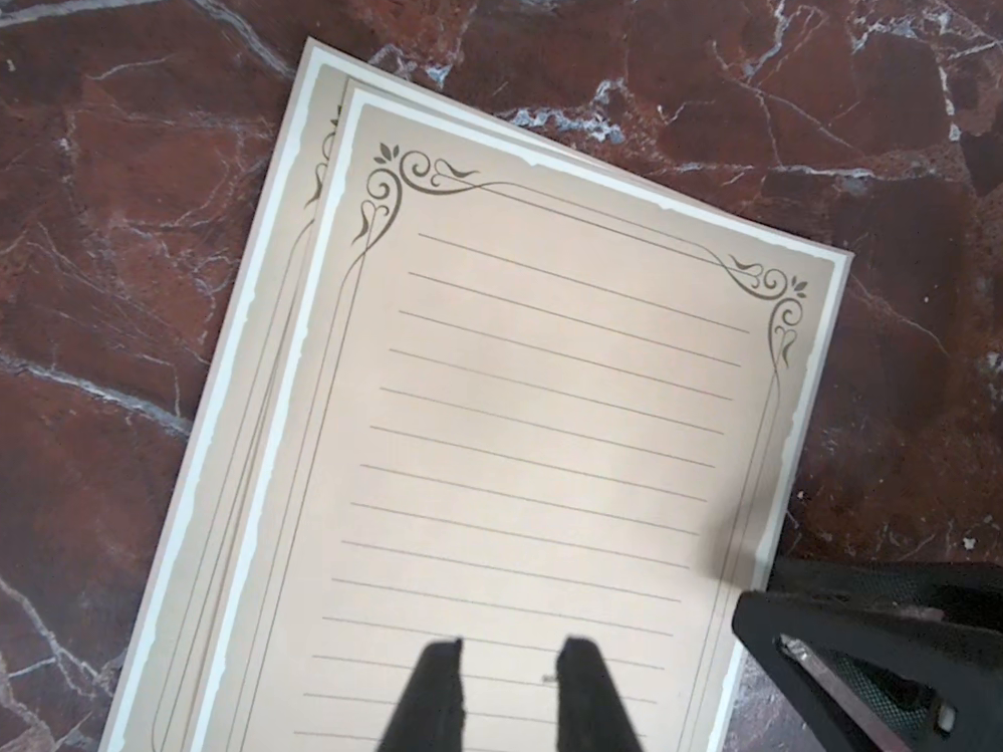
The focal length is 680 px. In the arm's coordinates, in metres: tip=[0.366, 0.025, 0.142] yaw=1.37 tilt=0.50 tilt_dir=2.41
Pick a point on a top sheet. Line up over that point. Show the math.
Top sheet: at (541, 424)
Spot straight below the gripper: (407, 441)
Gap right in the image: about 0.045 m
Gap up in the image: about 0.002 m
Image right, in the arm's axes = (cos(yaw), sin(yaw)) = (cos(1.37), sin(1.37)) = (0.199, 0.980)
Image up, in the arm's axes = (-sin(yaw), cos(yaw)) = (-0.980, 0.199)
Move = gap right * image right + gap up * image up = 0.045 * (0.199, 0.980) + 0.002 * (-0.980, 0.199) = (0.007, 0.044) m
Target = tip + move = (0.366, 0.025) + (0.007, 0.044) = (0.373, 0.069) m
Length of the move = sqrt(0.007^2 + 0.044^2) = 0.045 m
Lined up before the move (within 0.02 m)? 0.045 >= 0.02, so no
